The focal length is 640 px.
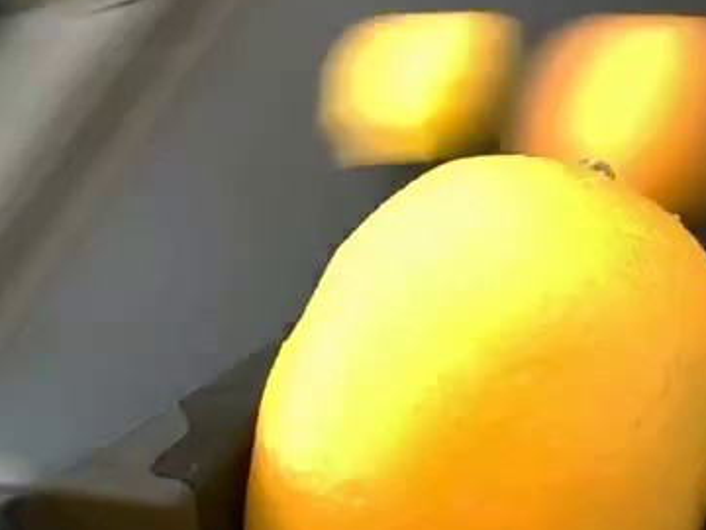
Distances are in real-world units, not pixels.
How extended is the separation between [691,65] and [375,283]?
181mm

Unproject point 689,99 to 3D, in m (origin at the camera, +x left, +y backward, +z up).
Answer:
(-0.109, -0.195, 0.054)

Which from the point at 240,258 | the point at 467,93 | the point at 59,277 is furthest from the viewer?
the point at 59,277

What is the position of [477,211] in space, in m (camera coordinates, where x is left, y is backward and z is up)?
(-0.014, -0.070, 0.006)

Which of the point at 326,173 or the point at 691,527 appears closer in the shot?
the point at 691,527

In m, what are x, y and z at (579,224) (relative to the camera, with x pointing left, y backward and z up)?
(-0.025, -0.067, 0.004)

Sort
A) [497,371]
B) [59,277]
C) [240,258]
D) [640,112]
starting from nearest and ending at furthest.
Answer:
[497,371]
[640,112]
[240,258]
[59,277]

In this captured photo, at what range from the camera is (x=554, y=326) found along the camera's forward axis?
61 millimetres

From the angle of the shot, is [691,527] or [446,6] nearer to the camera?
[691,527]

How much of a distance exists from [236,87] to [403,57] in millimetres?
131

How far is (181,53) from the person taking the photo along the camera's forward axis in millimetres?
381

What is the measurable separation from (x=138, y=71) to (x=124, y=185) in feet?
0.277

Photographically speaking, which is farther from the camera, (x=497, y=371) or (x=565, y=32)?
(x=565, y=32)

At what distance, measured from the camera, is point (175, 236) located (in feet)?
1.042

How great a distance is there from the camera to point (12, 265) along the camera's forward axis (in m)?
0.356

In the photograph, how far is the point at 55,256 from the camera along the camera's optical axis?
13.64 inches

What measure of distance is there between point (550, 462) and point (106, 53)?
391 mm

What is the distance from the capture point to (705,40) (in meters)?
0.201

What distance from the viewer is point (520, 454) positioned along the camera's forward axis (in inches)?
2.30

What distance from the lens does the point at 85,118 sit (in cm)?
38.1

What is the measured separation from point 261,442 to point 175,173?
0.286 meters

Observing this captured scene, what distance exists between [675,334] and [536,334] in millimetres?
15

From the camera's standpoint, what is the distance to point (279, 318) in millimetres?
273
